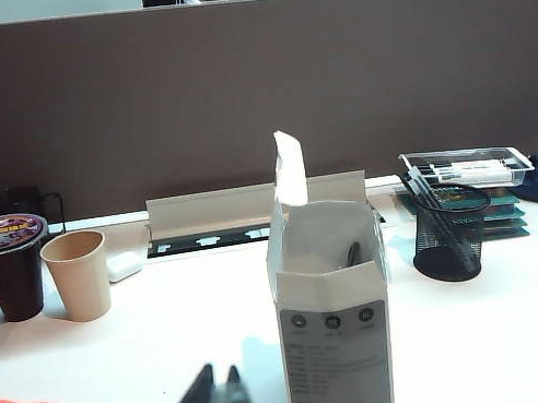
the paper cup at (81, 287) length: 4 inches.
estimated depth of the dark cup at (3, 243): 23 inches.
